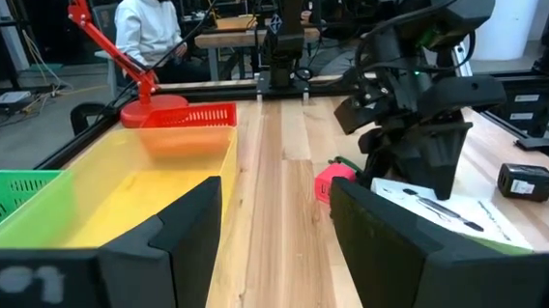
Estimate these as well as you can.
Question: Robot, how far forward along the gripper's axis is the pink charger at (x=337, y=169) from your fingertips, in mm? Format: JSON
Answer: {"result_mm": 246}

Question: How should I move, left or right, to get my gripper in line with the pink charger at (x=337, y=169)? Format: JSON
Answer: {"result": "right"}

